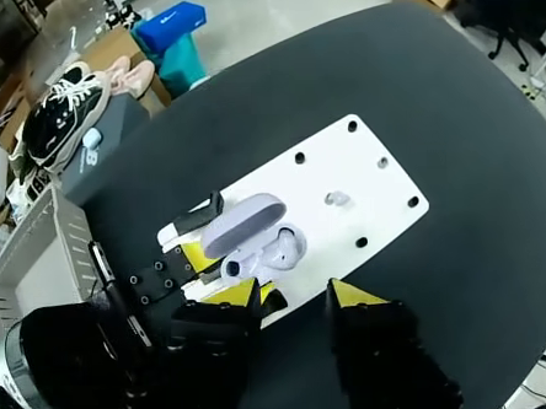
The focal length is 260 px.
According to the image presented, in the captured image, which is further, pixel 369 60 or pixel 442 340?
pixel 369 60

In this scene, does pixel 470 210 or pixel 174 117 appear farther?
pixel 174 117

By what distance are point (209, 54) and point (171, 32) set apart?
45.9 centimetres

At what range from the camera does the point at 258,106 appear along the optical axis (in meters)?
0.344

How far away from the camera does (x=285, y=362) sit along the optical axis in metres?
0.253

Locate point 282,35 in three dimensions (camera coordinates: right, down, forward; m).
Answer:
(0.040, -1.072, 1.391)

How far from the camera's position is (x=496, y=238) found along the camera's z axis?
0.831ft

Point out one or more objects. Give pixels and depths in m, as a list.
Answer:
- white board [369,177]: 0.290 m
- loose earbud [336,199]: 0.258 m

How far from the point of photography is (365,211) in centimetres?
28.0

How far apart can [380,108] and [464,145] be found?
0.138 metres

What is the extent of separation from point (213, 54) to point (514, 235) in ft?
5.505

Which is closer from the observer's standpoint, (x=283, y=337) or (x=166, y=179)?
(x=283, y=337)

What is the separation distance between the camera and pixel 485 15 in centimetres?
108.7

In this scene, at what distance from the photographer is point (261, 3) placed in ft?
5.034

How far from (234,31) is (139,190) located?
5.261ft

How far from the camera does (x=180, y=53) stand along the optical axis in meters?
1.003

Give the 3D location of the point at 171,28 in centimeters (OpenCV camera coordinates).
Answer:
(-50.5, -81.5, 95.6)

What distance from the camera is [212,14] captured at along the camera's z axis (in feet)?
5.131
